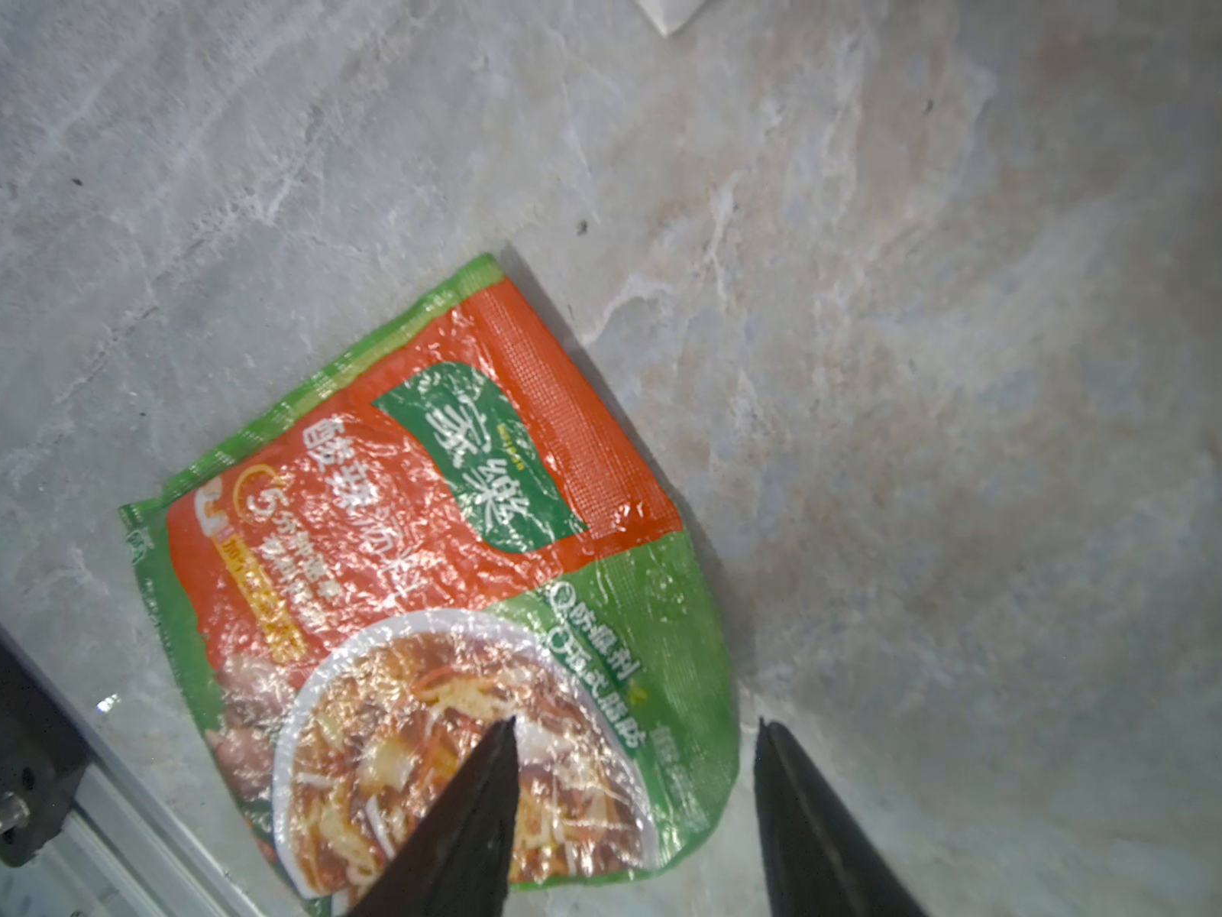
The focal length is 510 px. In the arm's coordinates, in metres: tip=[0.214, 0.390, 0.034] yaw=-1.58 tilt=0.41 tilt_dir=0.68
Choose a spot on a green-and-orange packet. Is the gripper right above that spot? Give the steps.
Green-and-orange packet: at (419, 565)
Where the gripper would land: (663, 711)
Offset right in the picture ~ -0.055 m
Offset up in the picture ~ 0.025 m
Picture right, in the arm's axes = (cos(yaw), sin(yaw)) = (cos(-1.58), sin(-1.58)) = (-0.009, -1.000)
Picture up, in the arm's axes = (-sin(yaw), cos(yaw)) = (1.000, -0.009)
Move = offset right * picture right + offset up * picture up = -0.055 * (-0.009, -1.000) + 0.025 * (1.000, -0.009) = (0.025, 0.055) m
Target = tip + move = (0.214, 0.390) + (0.025, 0.055) = (0.239, 0.445) m
Distance to move = sqrt(0.025**2 + 0.055**2) = 0.060 m
Lined up (within 0.02 m)? 0.060 >= 0.02, so no
